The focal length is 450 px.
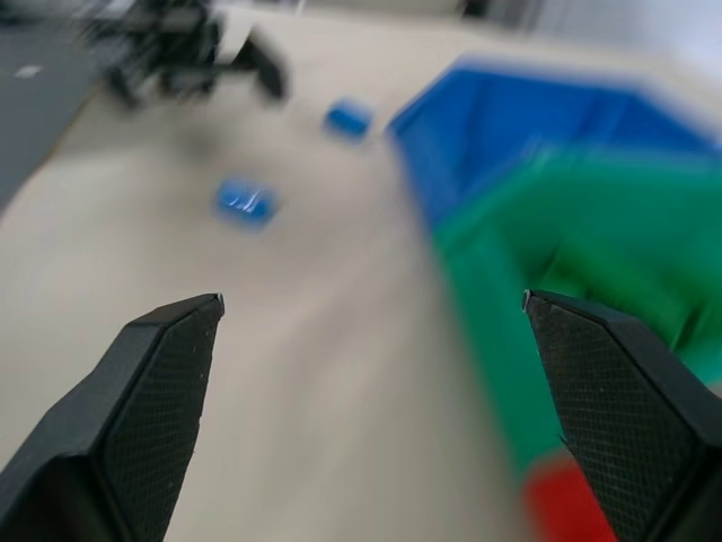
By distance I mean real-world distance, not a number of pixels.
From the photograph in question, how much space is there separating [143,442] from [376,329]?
158mm

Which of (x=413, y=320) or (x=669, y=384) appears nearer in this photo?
(x=669, y=384)

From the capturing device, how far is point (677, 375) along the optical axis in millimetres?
64

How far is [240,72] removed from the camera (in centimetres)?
32.1

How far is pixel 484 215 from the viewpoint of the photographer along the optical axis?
0.693 ft

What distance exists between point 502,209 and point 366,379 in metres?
0.102

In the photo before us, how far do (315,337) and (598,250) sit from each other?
15.0 cm

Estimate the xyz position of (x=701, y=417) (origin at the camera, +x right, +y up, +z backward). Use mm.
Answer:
(45, -19, -57)

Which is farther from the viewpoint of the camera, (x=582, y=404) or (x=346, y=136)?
(x=346, y=136)

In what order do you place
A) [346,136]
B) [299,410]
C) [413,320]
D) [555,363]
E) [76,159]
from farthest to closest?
[346,136] > [76,159] > [413,320] > [299,410] > [555,363]

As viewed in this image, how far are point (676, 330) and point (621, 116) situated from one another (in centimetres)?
18.7

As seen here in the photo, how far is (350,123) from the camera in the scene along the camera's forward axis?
0.352m

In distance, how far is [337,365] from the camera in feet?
0.652

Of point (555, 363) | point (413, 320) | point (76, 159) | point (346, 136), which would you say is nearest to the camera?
point (555, 363)

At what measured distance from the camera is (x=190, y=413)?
0.263 feet

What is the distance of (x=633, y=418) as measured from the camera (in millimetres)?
66

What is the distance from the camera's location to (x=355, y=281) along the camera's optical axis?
0.238 m

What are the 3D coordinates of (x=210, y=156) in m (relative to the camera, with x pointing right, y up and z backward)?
(-0.101, 0.078, -0.308)

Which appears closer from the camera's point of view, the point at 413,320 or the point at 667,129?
the point at 413,320

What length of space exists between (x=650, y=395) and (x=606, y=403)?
0.010 meters

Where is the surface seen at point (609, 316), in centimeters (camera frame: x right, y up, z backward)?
(4.4, -0.8, -7.7)

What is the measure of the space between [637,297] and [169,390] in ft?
0.703

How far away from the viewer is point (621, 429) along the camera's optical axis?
68mm
